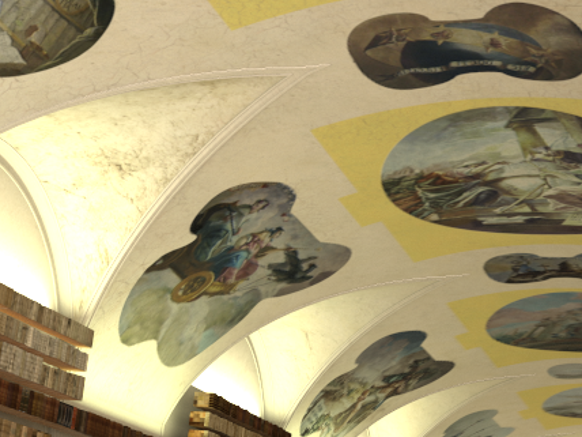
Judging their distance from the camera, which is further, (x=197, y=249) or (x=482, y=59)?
(x=197, y=249)

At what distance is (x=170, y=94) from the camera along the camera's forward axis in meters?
13.3

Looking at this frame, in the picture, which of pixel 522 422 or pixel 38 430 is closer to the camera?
pixel 38 430

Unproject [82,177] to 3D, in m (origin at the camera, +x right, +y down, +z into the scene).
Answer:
(-2.56, -0.50, 14.74)

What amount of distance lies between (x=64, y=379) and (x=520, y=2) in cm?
691

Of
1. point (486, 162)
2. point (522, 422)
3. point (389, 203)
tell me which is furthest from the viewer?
point (522, 422)

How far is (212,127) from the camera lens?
13948 mm

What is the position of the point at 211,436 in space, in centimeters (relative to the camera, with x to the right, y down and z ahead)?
(-125, 341, 1867)

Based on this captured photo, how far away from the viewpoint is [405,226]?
17.7m

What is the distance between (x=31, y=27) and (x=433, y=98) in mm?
4841

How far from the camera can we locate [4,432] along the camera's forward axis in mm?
13201

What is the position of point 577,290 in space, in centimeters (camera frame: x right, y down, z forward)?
(488, 124, 2082)

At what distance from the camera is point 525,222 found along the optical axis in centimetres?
1772

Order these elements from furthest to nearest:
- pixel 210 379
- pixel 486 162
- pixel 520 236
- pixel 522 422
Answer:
1. pixel 522 422
2. pixel 210 379
3. pixel 520 236
4. pixel 486 162

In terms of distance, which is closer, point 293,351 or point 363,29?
point 363,29

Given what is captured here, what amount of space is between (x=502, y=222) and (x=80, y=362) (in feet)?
21.7

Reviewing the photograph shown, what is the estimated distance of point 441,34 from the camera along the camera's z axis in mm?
12469

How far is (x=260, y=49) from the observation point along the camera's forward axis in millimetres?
12589

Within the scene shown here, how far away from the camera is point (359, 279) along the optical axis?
19.3m

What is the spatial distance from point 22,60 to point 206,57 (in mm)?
1960

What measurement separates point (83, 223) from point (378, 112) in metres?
3.98

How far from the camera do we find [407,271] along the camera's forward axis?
1950 cm

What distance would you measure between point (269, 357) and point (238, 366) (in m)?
0.96
